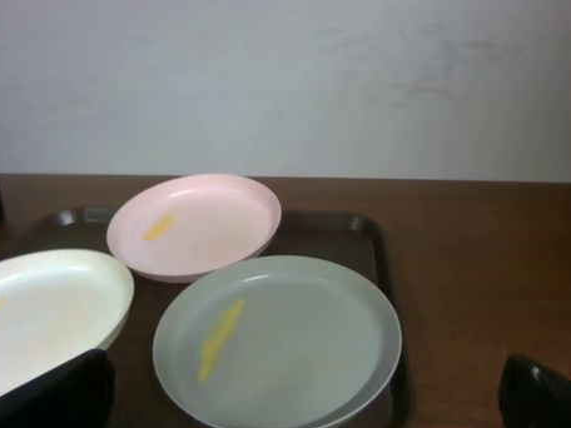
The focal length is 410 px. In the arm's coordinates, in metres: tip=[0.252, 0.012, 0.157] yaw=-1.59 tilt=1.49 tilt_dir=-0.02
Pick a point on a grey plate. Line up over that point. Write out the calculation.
Grey plate: at (277, 347)
Spot straight below the gripper: below the picture
Offset right in the picture ≈ -0.025 m
Offset up in the picture ≈ 0.169 m
Picture right, in the arm's axes = (cos(yaw), sin(yaw)) = (cos(-1.59), sin(-1.59)) = (-0.019, -1.000)
Picture up, in the arm's axes = (-sin(yaw), cos(yaw)) = (1.000, -0.019)
Move = offset right · picture right + offset up · picture up = -0.025 · (-0.019, -1.000) + 0.169 · (1.000, -0.019) = (0.169, 0.022) m
Goal = tip + move = (0.252, 0.012) + (0.169, 0.022) = (0.421, 0.034) m
Length of the move = √(0.169² + 0.022²) = 0.170 m
Lined up before moving (within 0.02 m)? 0.170 ≥ 0.02, so no
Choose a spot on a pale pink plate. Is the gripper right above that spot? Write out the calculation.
Pale pink plate: at (194, 224)
Spot straight below the gripper: below the picture
Offset right in the picture ≈ -0.133 m
Offset up in the picture ≈ 0.349 m
Picture right, in the arm's axes = (cos(yaw), sin(yaw)) = (cos(-1.59), sin(-1.59)) = (-0.019, -1.000)
Picture up, in the arm's axes = (-sin(yaw), cos(yaw)) = (1.000, -0.019)
Move = offset right · picture right + offset up · picture up = -0.133 · (-0.019, -1.000) + 0.349 · (1.000, -0.019) = (0.352, 0.126) m
Goal = tip + move = (0.252, 0.012) + (0.352, 0.126) = (0.604, 0.138) m
Length of the move = √(0.352² + 0.126²) = 0.374 m
Lined up (within 0.02 m)? 0.374 ≥ 0.02, so no
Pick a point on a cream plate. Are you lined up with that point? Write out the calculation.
Cream plate: at (3, 328)
Spot straight below the gripper: below the picture
Offset right in the picture ≈ -0.263 m
Offset up in the picture ≈ 0.191 m
Picture right, in the arm's axes = (cos(yaw), sin(yaw)) = (cos(-1.59), sin(-1.59)) = (-0.019, -1.000)
Picture up, in the arm's axes = (-sin(yaw), cos(yaw)) = (1.000, -0.019)
Move = offset right · picture right + offset up · picture up = -0.263 · (-0.019, -1.000) + 0.191 · (1.000, -0.019) = (0.196, 0.259) m
Goal = tip + move = (0.252, 0.012) + (0.196, 0.259) = (0.448, 0.271) m
Length of the move = √(0.196² + 0.259²) = 0.325 m
Lined up (within 0.02 m)? 0.325 ≥ 0.02, so no
